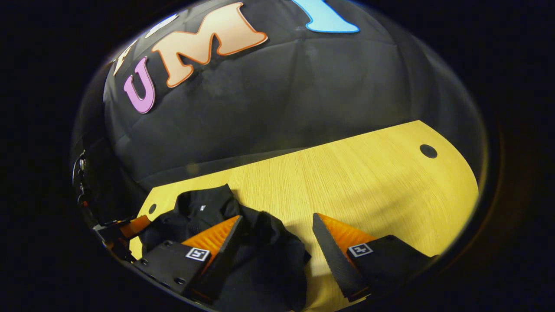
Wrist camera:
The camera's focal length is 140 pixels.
1. Can you tell how far the cloth seen at 260,247 is from the camera?
1: 16.7 cm
2: 11.0 cm
1
2. How far away from the viewer does the point at 222,206 sit?
1: 23.8 cm
2: 5.9 cm
3: 11.8 cm
1
3. Ranking the point at 380,193 and the point at 262,119 by distance from the camera, which comes out farther?
1: the point at 380,193
2: the point at 262,119
2
4. Give me the range from the camera to the point at 303,209.
1: 11.2 cm
2: 5.9 cm
3: 21.4 cm
4: 3.1 cm
3
5. Which has the lower depth value, the point at 267,132 or the point at 217,209?
1: the point at 217,209
2: the point at 267,132
1
6. Depth to the point at 271,63, please.
1: 27.1 cm
2: 13.6 cm
3: 6.8 cm
1
7. So how far is the point at 303,209 from the point at 217,209?
1: 15.2 cm
2: 7.5 cm
1
8. So how far is the cloth seen at 260,247 from the point at 271,63?
1: 22.0 cm
2: 44.1 cm
3: 88.6 cm
2
